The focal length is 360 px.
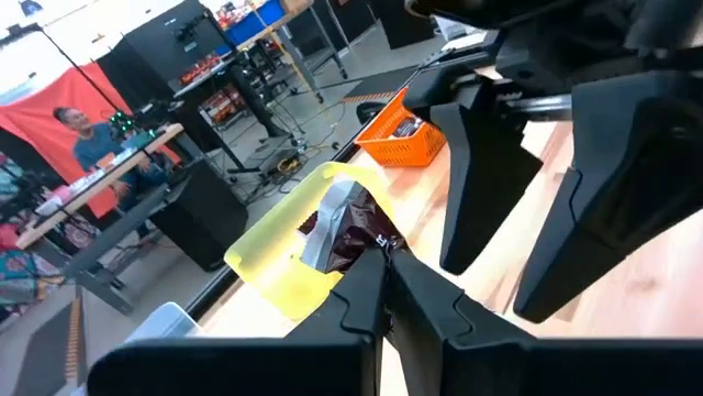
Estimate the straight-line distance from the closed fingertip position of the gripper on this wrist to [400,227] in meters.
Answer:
0.303

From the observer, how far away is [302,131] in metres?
3.723

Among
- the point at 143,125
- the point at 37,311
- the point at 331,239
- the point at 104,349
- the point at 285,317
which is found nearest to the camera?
the point at 331,239

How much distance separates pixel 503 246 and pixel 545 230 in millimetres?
216

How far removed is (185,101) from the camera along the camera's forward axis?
10.304 ft

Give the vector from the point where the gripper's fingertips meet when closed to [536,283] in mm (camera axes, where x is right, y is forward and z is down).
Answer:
(47, 2, 7)

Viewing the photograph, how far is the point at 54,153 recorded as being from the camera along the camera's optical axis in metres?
2.866

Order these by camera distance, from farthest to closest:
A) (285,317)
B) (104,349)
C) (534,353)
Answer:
(104,349)
(285,317)
(534,353)

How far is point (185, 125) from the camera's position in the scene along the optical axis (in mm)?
3196

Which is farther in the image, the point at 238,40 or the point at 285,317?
the point at 238,40

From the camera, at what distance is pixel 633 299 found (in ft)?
0.754

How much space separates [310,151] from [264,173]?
479 millimetres

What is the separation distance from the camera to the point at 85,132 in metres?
2.904

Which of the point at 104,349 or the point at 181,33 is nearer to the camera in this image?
the point at 104,349

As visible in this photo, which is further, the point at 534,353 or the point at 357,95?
the point at 357,95

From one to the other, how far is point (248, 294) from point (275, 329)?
9.6 centimetres

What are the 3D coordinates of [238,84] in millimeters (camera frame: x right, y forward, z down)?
(-1092, 3343, -1101)

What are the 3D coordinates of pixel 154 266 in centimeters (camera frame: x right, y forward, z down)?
(-167.5, 295.4, 54.8)

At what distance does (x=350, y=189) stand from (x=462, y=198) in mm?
68

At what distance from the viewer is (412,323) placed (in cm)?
7.7

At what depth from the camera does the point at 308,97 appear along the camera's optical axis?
178.88 inches

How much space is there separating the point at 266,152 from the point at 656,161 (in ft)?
12.319

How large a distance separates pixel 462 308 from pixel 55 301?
4.677m

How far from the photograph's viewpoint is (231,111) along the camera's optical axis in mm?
5265

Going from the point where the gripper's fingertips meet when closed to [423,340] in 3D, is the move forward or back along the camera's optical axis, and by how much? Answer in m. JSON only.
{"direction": "back", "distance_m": 0.040}

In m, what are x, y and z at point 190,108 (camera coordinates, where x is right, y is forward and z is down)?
(-1.479, 3.191, -0.835)

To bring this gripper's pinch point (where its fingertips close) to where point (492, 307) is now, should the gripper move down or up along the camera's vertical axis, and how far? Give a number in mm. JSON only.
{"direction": "down", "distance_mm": 64}
